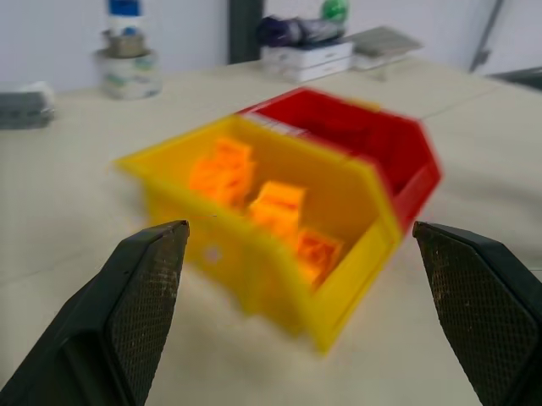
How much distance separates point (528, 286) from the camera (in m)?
0.064

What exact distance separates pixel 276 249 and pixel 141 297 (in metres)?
0.097

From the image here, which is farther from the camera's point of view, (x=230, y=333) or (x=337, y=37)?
(x=337, y=37)

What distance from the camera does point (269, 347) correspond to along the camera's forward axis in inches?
7.98

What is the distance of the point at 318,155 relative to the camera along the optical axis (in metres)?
0.247

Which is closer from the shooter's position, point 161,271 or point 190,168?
point 161,271

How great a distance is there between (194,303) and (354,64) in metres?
0.669

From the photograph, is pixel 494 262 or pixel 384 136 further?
pixel 384 136

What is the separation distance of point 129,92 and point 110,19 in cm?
9.9

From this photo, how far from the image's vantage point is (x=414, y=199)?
0.934 feet

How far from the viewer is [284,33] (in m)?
0.593

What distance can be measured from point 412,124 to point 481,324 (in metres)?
0.271

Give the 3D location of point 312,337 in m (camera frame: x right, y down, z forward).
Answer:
(0.021, 0.066, 0.167)

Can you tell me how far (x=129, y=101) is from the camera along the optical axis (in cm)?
50.9

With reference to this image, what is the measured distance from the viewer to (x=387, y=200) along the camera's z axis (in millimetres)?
236

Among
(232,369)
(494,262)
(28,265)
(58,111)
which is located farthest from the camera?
(58,111)

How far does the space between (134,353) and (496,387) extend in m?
0.071

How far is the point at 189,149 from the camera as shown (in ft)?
0.866

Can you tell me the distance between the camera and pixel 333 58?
0.672 m

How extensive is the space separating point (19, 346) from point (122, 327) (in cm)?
18.9

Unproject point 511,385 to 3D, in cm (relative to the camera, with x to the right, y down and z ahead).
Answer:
(4.5, 3.4, 6.2)

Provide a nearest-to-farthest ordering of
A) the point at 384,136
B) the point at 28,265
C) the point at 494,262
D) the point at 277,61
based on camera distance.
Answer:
the point at 494,262 → the point at 28,265 → the point at 384,136 → the point at 277,61

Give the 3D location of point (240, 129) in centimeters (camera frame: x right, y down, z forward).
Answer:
(-2.5, -6.3, 28.5)
